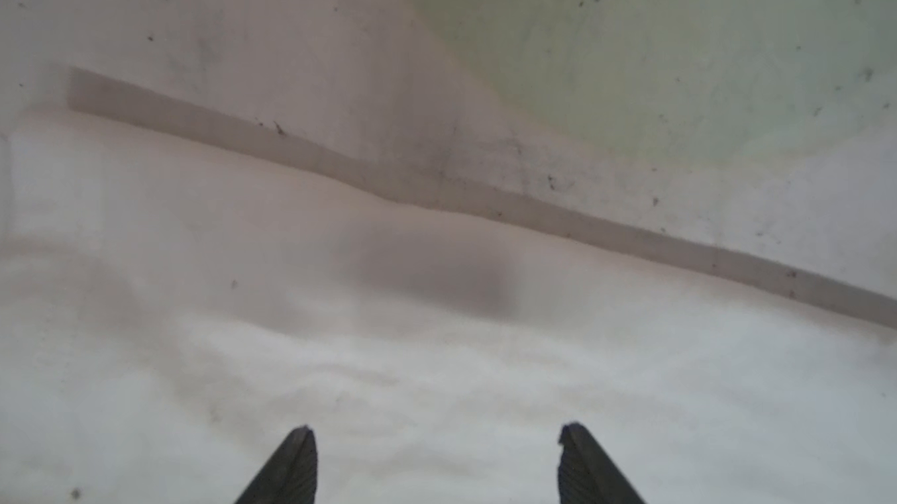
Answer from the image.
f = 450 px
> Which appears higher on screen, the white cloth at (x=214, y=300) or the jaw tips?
the white cloth at (x=214, y=300)
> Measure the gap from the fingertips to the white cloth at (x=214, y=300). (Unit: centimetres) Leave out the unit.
7.2
